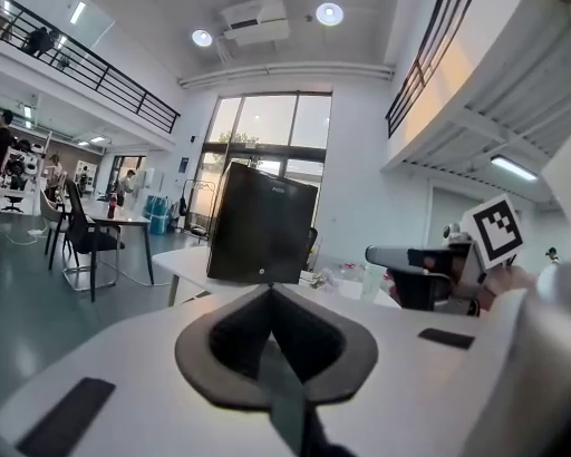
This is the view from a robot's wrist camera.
Give me the direct distance from the spot at pixel 312,49 to the spot at pixel 136,188. Answer in m. Number only.
6.26
Depth to the spot at pixel 357,112, please. Answer in m. Number only.
3.26
How far into the scene is the spot at pixel 312,49, counting from the camera (m)? Number only.
2.95
